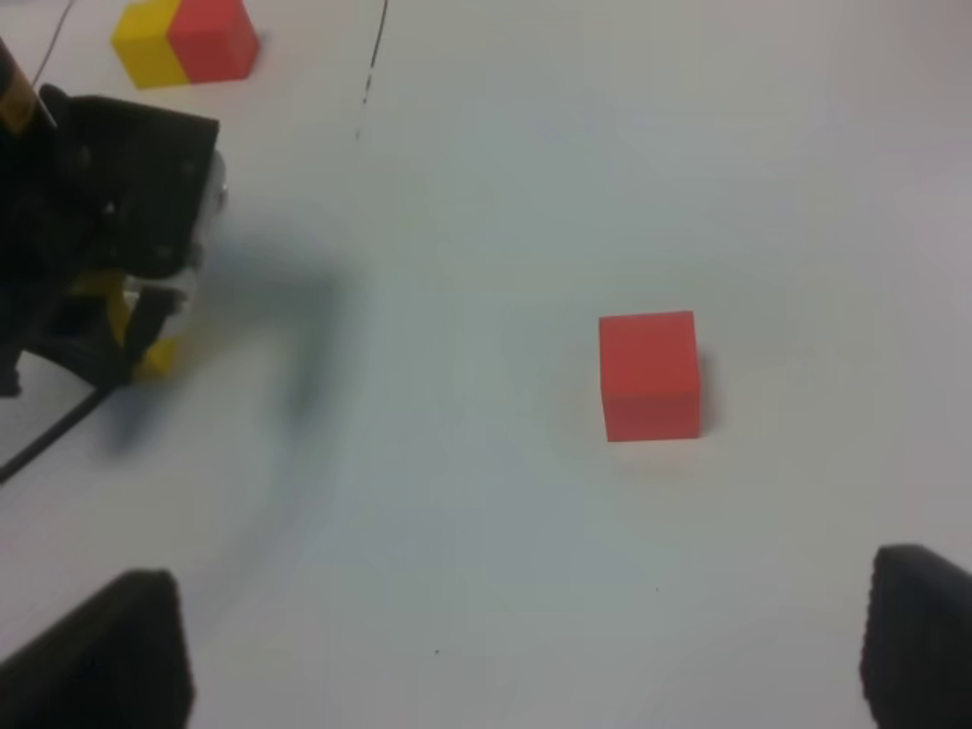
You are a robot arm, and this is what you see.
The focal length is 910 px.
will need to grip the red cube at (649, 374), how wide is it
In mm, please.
36 mm

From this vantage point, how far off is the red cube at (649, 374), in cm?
34 cm

